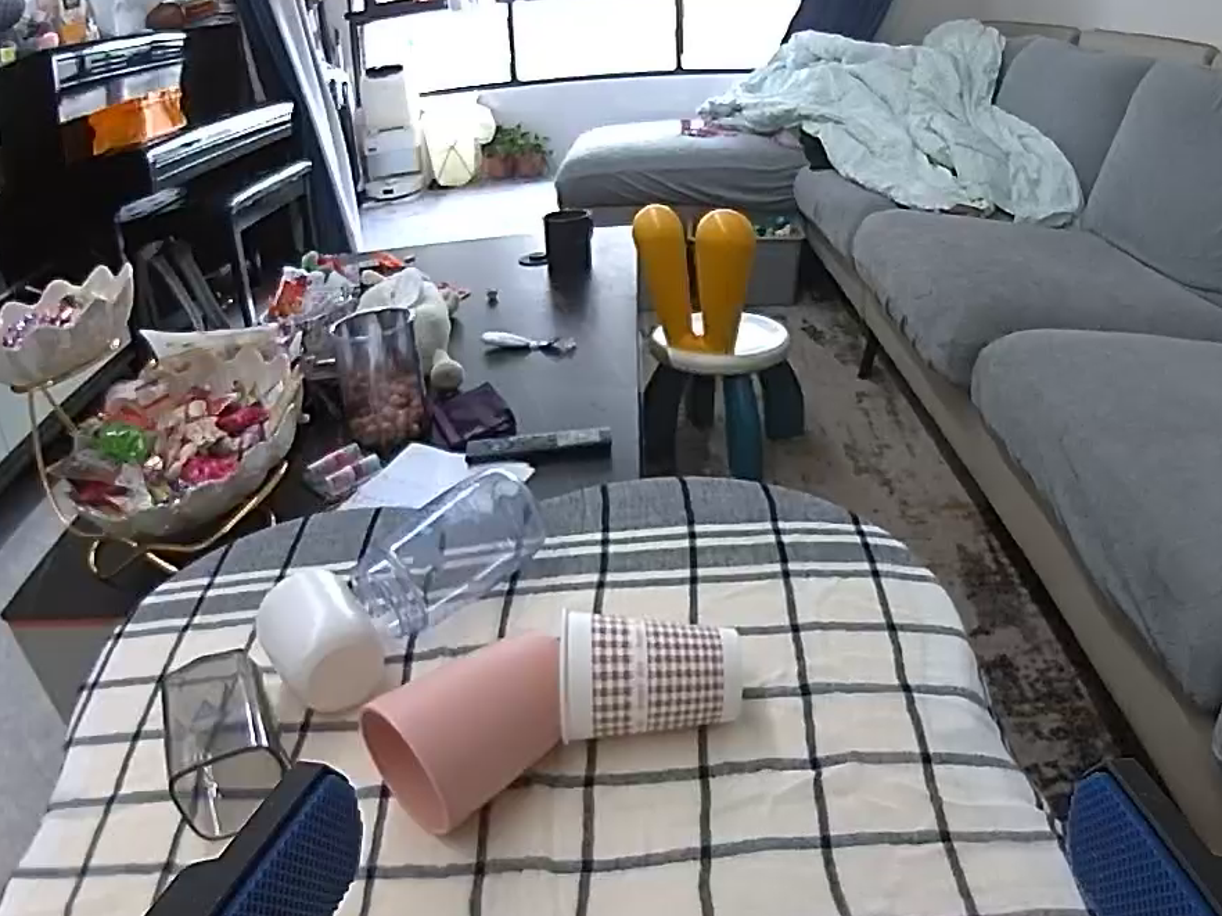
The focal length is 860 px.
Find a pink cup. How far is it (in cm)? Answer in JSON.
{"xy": [474, 725], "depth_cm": 38.0}
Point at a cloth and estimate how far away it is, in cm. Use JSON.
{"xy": [912, 125], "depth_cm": 206.3}
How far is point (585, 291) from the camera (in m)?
1.35
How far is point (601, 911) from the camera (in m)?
0.36
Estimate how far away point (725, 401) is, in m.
1.56
